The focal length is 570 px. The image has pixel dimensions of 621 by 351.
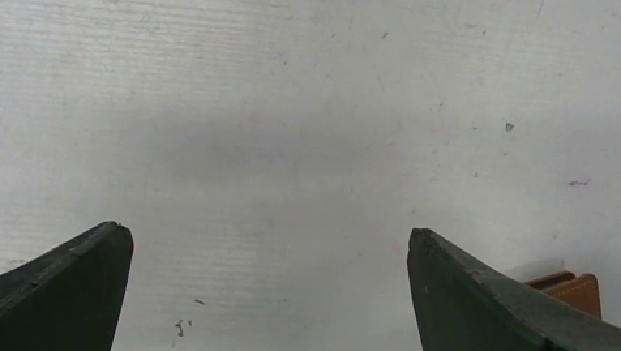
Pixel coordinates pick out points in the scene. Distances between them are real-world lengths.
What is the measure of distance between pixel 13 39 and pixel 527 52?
0.254 metres

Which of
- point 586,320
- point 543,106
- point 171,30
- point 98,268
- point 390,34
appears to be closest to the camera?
point 586,320

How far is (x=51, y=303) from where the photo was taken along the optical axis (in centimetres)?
10.1

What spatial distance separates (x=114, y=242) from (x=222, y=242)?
0.142 metres

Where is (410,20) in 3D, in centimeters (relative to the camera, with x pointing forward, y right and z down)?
(28.6, 5.0, -7.8)

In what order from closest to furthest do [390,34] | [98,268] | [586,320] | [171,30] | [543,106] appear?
[586,320] < [98,268] < [171,30] < [390,34] < [543,106]

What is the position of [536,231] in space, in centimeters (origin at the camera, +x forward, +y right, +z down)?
(32.2, 12.7, 3.1)

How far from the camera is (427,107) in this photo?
29.5cm

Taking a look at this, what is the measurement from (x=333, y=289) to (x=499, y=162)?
0.113 metres

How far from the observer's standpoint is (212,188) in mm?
273

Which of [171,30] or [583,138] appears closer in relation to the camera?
[171,30]

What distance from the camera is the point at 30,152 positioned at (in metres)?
0.250

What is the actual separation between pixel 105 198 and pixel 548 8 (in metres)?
0.248

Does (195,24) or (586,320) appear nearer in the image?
(586,320)

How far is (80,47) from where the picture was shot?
0.249 metres

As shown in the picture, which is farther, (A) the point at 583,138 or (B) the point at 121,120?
(A) the point at 583,138

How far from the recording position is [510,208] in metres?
0.316

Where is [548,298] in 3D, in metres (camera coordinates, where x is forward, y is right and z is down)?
(0.094, 0.039, 0.020)

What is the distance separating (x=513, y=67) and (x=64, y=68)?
22.6 cm

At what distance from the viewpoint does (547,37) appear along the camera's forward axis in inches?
12.07

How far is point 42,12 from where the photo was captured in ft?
0.797

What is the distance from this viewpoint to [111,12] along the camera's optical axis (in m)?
0.250

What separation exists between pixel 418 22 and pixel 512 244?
0.438 ft
